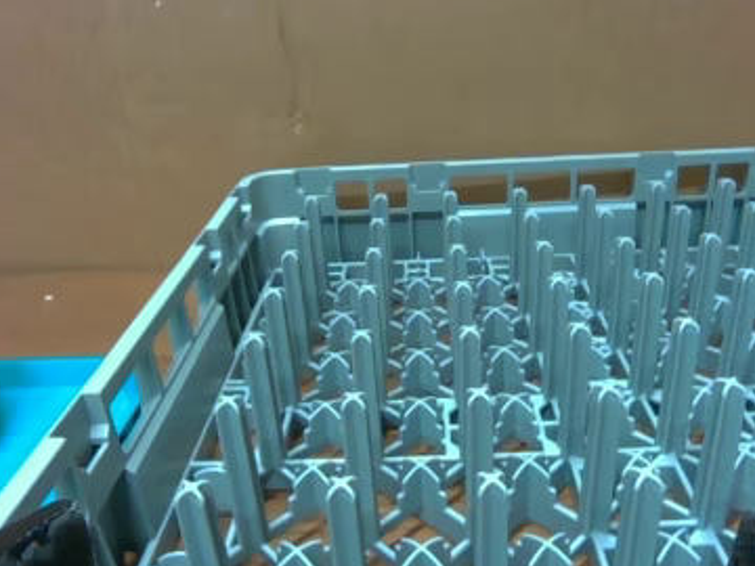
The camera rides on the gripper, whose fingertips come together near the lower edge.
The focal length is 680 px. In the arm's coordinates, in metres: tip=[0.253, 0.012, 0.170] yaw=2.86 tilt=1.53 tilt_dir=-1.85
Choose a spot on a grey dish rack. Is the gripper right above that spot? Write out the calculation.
Grey dish rack: at (416, 369)
Spot straight below the gripper: below the image
Error right in the image ≈ -0.006 m
Error up in the image ≈ 0.292 m
Image right, in the arm's axes = (cos(yaw), sin(yaw)) = (cos(2.86), sin(2.86)) = (-0.961, 0.278)
Image up, in the arm's axes = (-sin(yaw), cos(yaw)) = (-0.278, -0.961)
Move = error right × image right + error up × image up = -0.006 × (-0.961, 0.278) + 0.292 × (-0.278, -0.961) = (-0.075, -0.282) m
Goal = tip + move = (0.253, 0.012) + (-0.075, -0.282) = (0.178, -0.270) m
Length of the move = √((-0.075)² + (-0.282)²) = 0.292 m
Lined up (within 0.02 m)? 0.292 ≥ 0.02, so no
